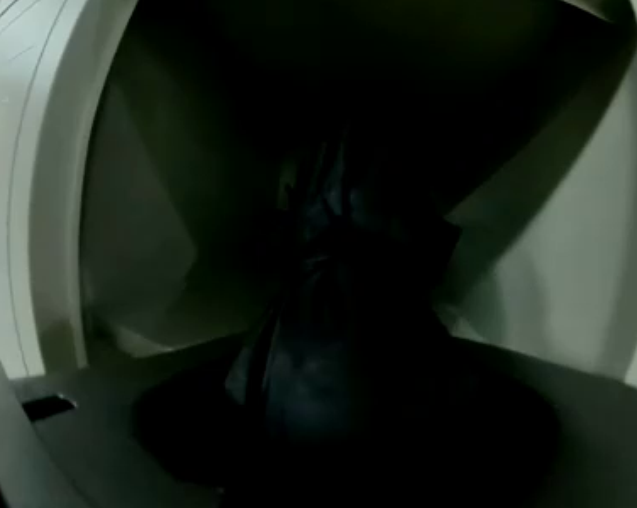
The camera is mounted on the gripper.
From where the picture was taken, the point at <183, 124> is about 17.0 cm away.
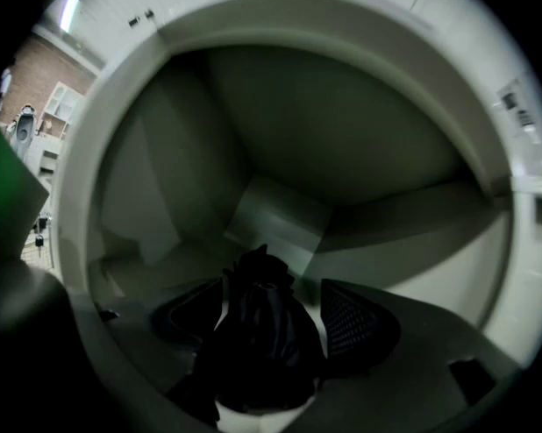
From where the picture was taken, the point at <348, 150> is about 12.2 cm away.
